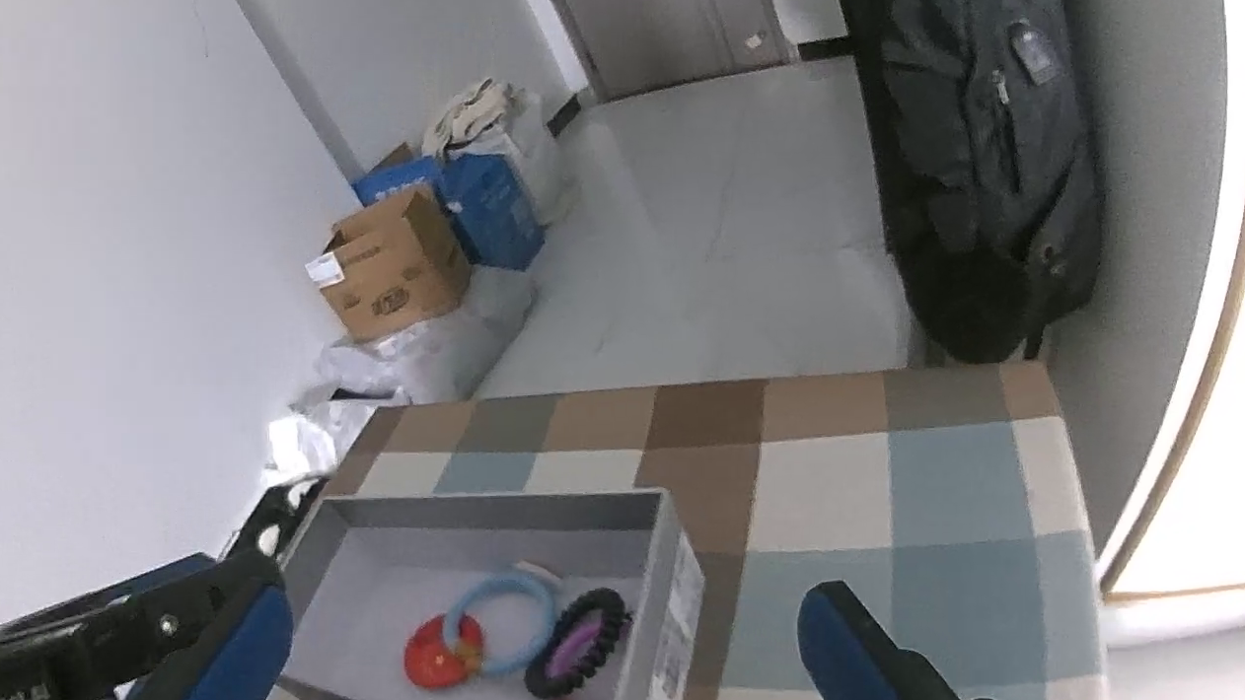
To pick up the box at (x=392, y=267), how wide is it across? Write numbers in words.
Twenty-nine centimetres.
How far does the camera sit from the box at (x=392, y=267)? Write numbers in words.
One hundred twelve centimetres.
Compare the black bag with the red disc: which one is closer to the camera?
The red disc.
